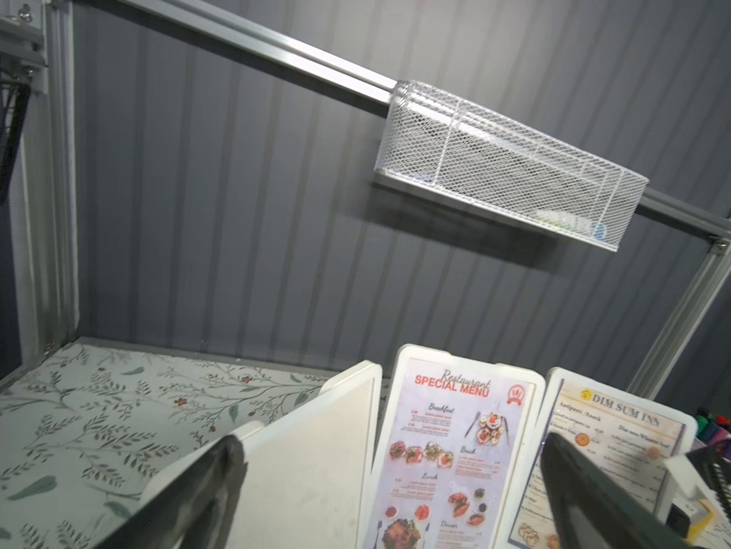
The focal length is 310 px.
From the lens, the blank white holder at (x=320, y=455) is about 0.21 m away.
Point (x=533, y=266) has a depth from the camera of 0.59 m.
Measured in 3D, the distance from the blank white holder at (x=320, y=455) to the lavender menu at (x=448, y=452) is 0.15 m.
Between point (x=532, y=199) and point (x=126, y=173), the distance is 0.57 m.
From the viewpoint of this photo, the lavender menu at (x=448, y=452) is 0.30 m away.
Relative to the camera, point (x=637, y=444) sits at a depth of 0.33 m.
The actual distance between point (x=533, y=266) and point (x=637, y=444) is close to 0.32 m.
Point (x=126, y=173) appears at a camera distance of 0.46 m.
